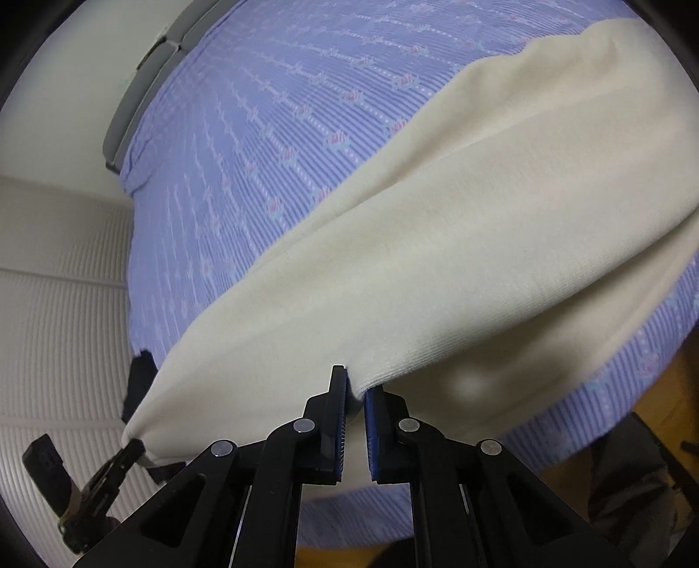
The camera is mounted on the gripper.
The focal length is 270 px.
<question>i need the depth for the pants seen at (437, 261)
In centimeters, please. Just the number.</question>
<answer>11.8</answer>
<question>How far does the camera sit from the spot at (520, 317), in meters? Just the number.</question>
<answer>0.097</answer>
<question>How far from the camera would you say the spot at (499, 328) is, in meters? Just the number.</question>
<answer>0.103</answer>
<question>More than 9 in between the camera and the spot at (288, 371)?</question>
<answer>No.</answer>
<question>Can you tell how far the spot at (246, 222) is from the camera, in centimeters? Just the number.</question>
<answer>32.8</answer>
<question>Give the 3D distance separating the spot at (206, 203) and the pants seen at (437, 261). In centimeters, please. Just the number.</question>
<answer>44.2</answer>
